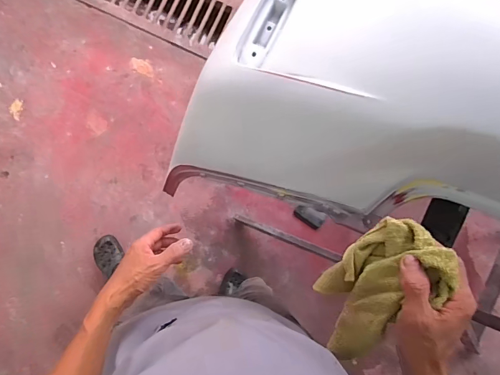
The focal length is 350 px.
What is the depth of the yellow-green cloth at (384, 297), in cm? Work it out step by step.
Endpoints: (327, 348), (452, 248)
Physical size ~ 19.3 cm
Size in the image = sqrt((452 - 327)**2 + (348 - 248)**2) = 160 px
Depth = focal length * physical size / size in the image = 350 * 19.3 / 160 = 42.2 cm
